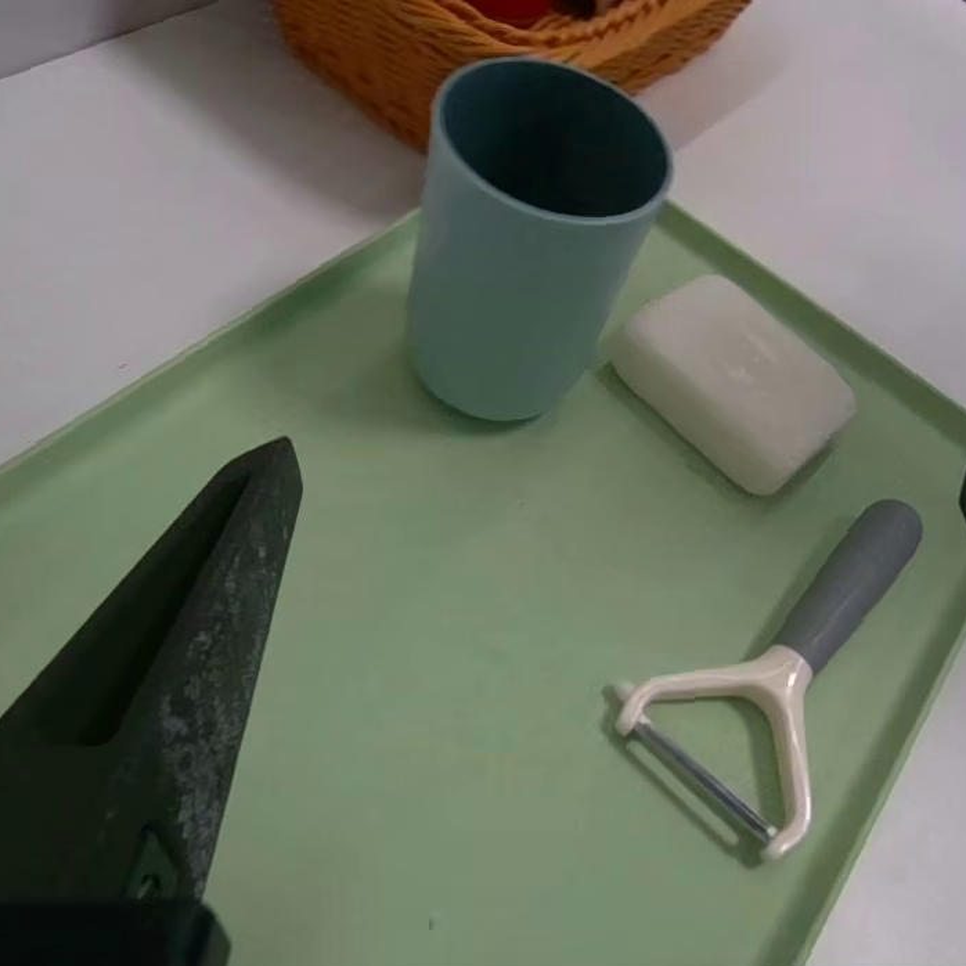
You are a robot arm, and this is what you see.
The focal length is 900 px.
Q: In the real world, how wide is the blue-grey cup at column 536, row 235?
A: around 6.6 cm
Q: camera to the peeler at column 771, row 678 distance pls
A: around 28.3 cm
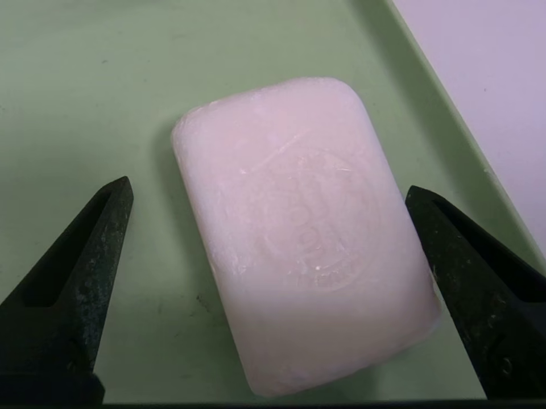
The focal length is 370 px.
Q: In the real world, how wide is the white bar at column 303, row 233?
A: around 5.7 cm
Q: camera to the white bar at column 303, row 233 distance pls
A: around 9.9 cm
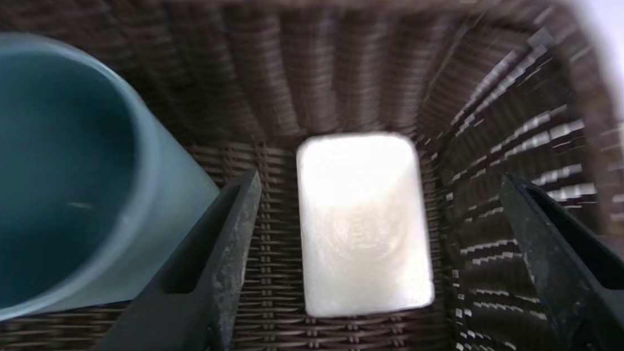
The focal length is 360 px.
Q: camera to the white bar at column 363, row 225 distance pls
A: around 17.2 cm
